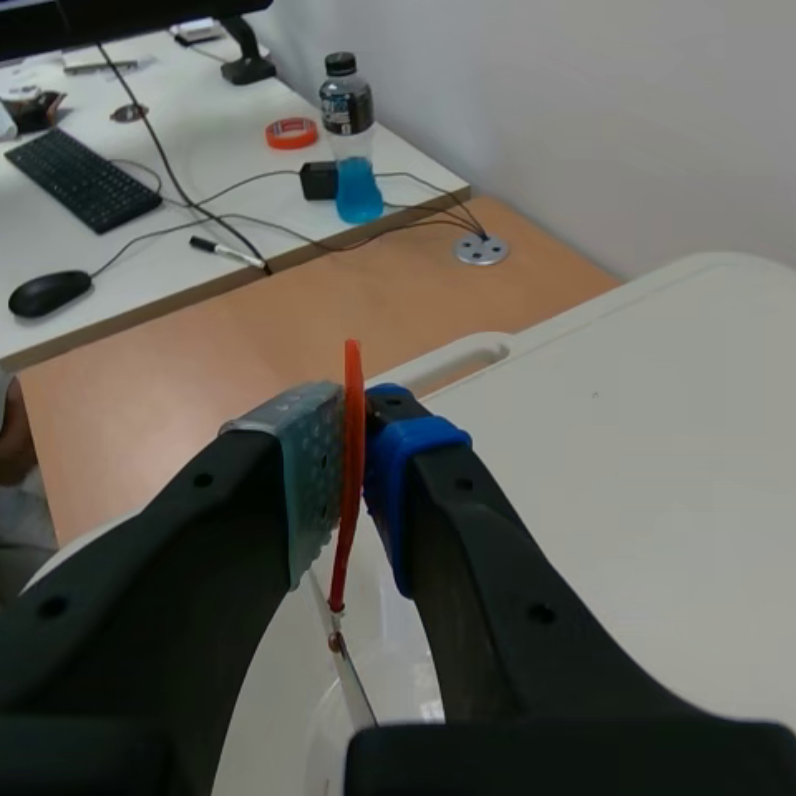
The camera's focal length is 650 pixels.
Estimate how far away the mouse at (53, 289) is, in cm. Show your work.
Physical span ≈ 10.5 cm
Endpoints: (10, 311), (86, 273)
Apparent span = √((86 - 10)² + (311 - 273)²) = 85 px
Distance = focal length · physical span / apparent span = 650 · 10.5 / 85 = 80.3 cm
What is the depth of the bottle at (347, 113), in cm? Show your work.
Physical span ≈ 22.6 cm
Endpoints: (342, 52), (358, 222)
Apparent span = √((358 - 342)² + (222 - 52)²) = 171 px
Distance = focal length · physical span / apparent span = 650 · 22.6 / 171 = 85.9 cm
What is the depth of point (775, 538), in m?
0.322
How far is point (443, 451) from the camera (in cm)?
10.2
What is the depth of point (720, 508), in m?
0.336
